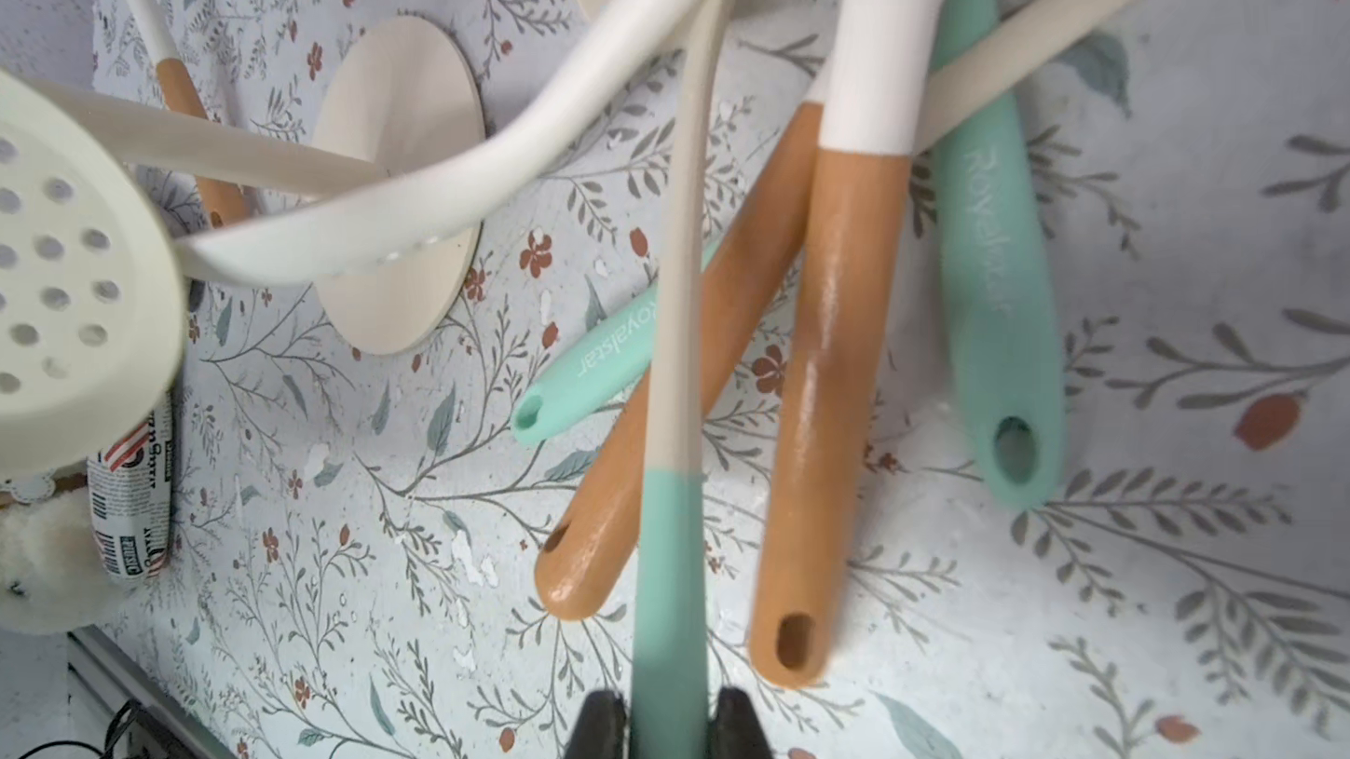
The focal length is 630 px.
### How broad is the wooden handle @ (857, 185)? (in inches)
0.8 in

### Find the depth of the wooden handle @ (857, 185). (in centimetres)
12.9 cm

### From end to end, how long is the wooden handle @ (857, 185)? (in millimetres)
116 mm

